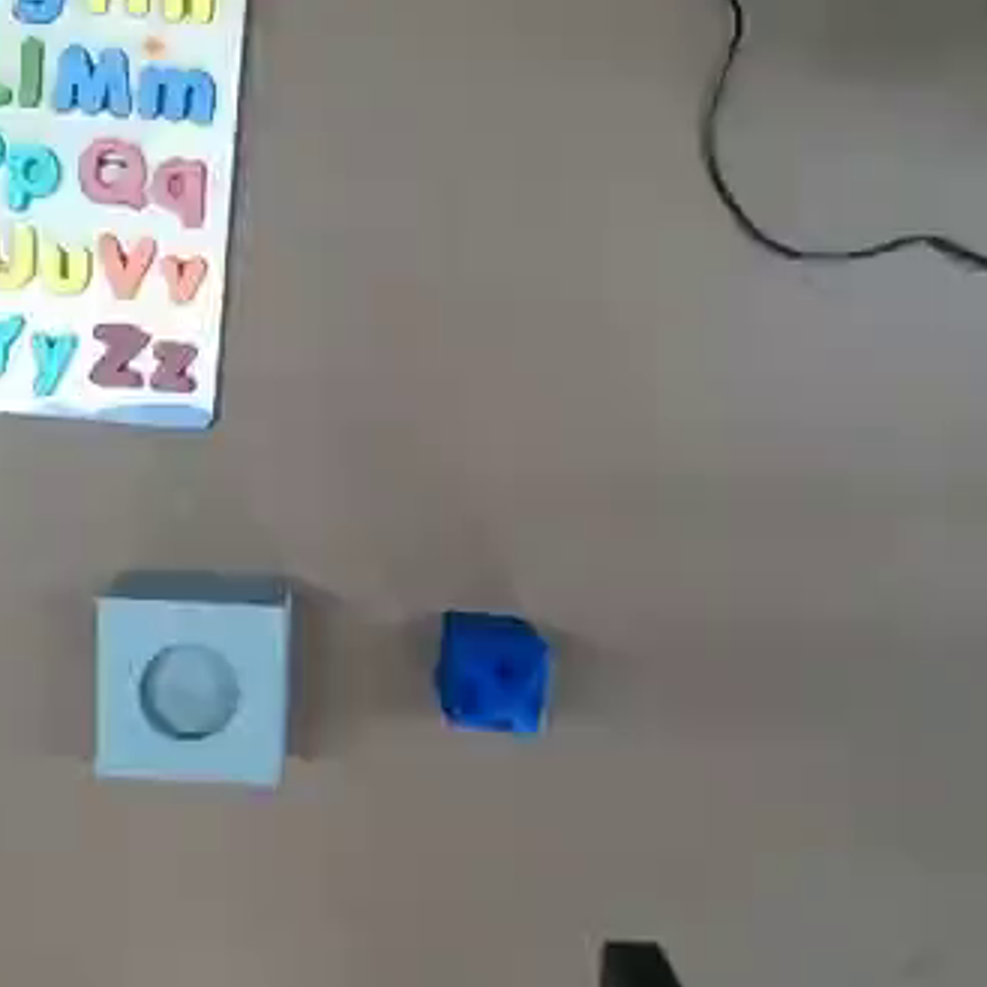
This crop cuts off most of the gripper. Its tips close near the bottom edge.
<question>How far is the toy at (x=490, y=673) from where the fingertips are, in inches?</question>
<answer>Estimated at 16.4 in.</answer>
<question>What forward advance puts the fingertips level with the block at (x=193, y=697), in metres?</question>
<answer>About 0.417 m along the axis.</answer>
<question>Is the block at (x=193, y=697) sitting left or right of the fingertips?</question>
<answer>Left, judging by the image.</answer>
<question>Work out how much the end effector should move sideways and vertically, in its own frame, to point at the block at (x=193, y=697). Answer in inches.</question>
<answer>Go 2.5 in left and 2.4 in down.</answer>
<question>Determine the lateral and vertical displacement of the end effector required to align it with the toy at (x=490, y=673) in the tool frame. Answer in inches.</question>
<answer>Go 3.2 in right and 1.8 in down.</answer>
